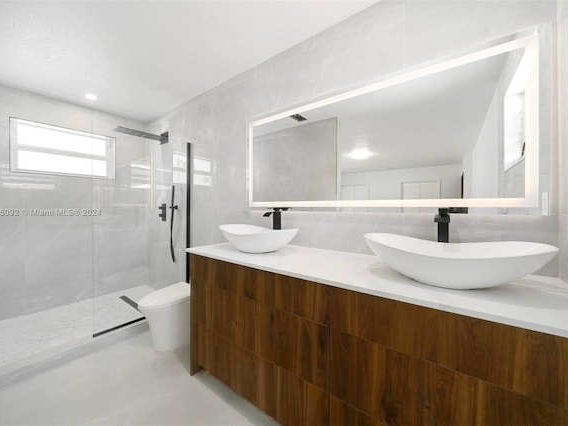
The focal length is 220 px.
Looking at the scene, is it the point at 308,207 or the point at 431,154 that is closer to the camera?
the point at 431,154

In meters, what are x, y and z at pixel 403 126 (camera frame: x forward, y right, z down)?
(1.25, 0.69, -0.49)

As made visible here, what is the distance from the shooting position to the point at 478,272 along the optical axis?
674mm

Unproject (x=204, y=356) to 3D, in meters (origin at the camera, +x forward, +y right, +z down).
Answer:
(1.51, -0.52, 0.95)

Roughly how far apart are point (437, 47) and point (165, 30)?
1.75 metres

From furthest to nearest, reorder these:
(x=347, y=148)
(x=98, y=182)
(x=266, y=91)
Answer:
(x=98, y=182)
(x=266, y=91)
(x=347, y=148)

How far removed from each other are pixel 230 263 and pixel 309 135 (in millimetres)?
1038

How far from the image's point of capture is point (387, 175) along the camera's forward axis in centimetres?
130

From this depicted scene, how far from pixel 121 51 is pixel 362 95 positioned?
1913 mm

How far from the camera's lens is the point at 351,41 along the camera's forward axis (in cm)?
142

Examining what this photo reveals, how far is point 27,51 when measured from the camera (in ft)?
6.09

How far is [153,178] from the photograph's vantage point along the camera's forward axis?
2537mm

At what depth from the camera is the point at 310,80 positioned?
1617 millimetres

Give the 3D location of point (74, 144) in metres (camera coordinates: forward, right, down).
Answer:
(2.71, -2.41, -0.79)

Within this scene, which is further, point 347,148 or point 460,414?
point 347,148

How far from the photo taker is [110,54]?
1.88m

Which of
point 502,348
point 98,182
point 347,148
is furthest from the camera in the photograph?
point 98,182

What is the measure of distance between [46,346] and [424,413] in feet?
8.84

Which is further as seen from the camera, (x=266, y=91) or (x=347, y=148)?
(x=266, y=91)

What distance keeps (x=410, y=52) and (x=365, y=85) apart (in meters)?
0.27

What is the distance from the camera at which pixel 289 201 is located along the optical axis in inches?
67.9

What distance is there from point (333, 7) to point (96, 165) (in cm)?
248

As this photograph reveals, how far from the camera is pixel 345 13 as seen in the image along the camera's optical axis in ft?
4.61
